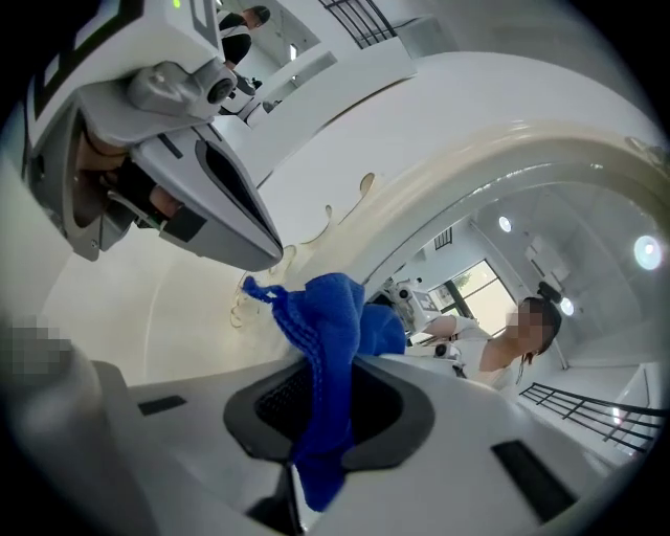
Prompt: For my depth test, please say which of the point at [364, 207] and the cloth at [330, 352] is the farther object. Answer in JSON.
Response: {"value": "point at [364, 207]"}

Prompt: For my depth test, please say which of the point at [327, 254] and the point at [374, 236] is the farther object. Answer in JSON.
Response: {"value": "point at [327, 254]"}

Prompt: For my depth test, please say which of the point at [228, 202] and the point at [388, 207] is the farther object. Answer in JSON.
Response: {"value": "point at [388, 207]"}

Prompt: what depth is the point at [447, 163] at
Measure in meters. A rough figure will do. Answer in JSON.
Response: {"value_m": 0.11}

Prompt: how far the cloth at [330, 352] from the point at [364, 207]
Measure in meters. A rough figure will do. Answer in JSON.
Response: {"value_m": 0.13}

